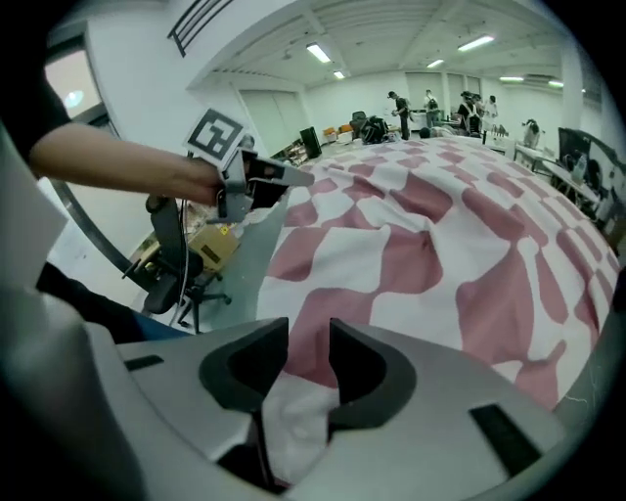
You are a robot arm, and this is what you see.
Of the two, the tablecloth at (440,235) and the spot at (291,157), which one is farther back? The spot at (291,157)
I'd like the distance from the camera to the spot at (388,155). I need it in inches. About 13.4 in
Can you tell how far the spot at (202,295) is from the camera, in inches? About 43.9 in
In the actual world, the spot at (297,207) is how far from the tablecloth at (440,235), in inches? About 8.9 in
